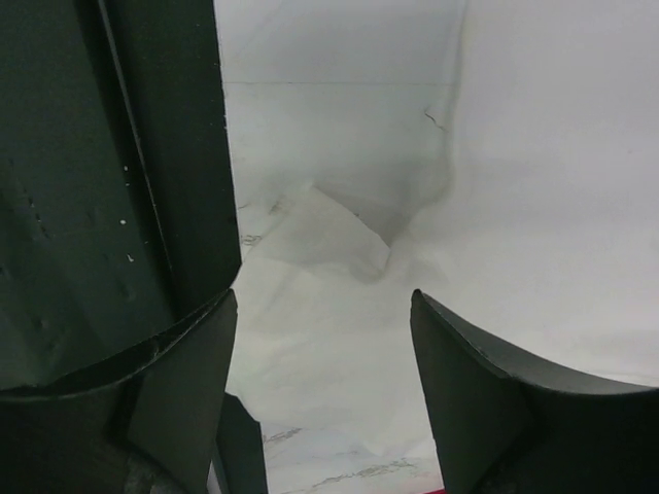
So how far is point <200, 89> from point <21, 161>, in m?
I get 0.071 m.

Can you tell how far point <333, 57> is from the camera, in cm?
The camera is 13.7 cm from point <333, 57>.

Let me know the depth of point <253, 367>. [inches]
Roughly 9.4 in from the viewpoint.

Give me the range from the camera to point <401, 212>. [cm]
18.1 cm or so.

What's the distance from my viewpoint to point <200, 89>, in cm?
Roughly 13.8 cm.

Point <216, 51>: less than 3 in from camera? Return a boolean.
false

